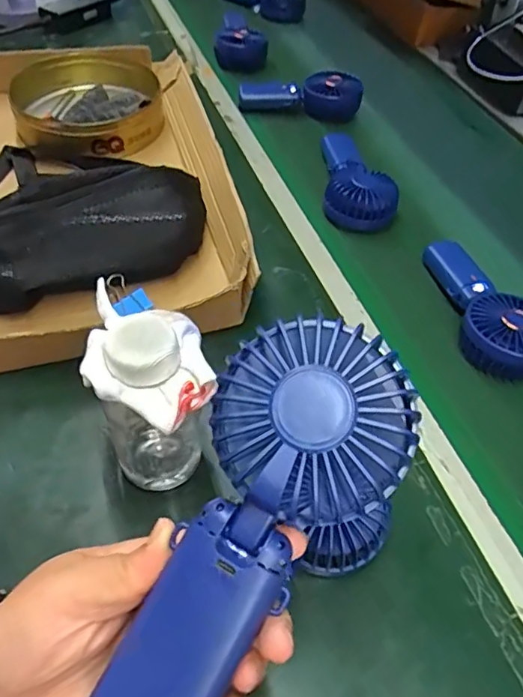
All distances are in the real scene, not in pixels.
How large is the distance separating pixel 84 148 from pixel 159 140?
108 millimetres

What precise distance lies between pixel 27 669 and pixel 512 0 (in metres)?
1.056

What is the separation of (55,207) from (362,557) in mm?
408

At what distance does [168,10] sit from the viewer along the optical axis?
3.758ft

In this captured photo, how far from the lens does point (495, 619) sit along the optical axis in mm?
366

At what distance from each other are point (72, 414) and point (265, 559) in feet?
0.954

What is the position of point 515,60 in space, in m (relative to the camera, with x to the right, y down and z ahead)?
(0.392, -0.446, 0.835)

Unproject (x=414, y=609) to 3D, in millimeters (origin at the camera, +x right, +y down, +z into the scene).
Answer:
(103, 176, 363)

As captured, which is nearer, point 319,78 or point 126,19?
point 319,78

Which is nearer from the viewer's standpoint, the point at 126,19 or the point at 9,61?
the point at 9,61

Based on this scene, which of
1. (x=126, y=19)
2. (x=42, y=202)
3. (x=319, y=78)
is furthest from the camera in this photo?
(x=126, y=19)

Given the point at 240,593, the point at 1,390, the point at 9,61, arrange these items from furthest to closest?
the point at 9,61 → the point at 1,390 → the point at 240,593

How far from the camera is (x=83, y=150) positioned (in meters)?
0.652

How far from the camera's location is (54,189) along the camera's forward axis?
0.507m

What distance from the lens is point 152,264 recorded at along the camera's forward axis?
52.9 centimetres

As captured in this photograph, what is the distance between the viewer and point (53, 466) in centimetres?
41.4

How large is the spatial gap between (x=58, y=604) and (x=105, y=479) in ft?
0.692

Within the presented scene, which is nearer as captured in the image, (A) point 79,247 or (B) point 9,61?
(A) point 79,247

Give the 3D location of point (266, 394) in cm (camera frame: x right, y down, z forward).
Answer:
(0.2, 1.8, 21.5)

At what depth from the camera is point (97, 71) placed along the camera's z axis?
0.754 m

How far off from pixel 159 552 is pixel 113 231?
374 mm

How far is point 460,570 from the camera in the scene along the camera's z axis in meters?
0.384

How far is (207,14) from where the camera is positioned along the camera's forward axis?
1.134 meters
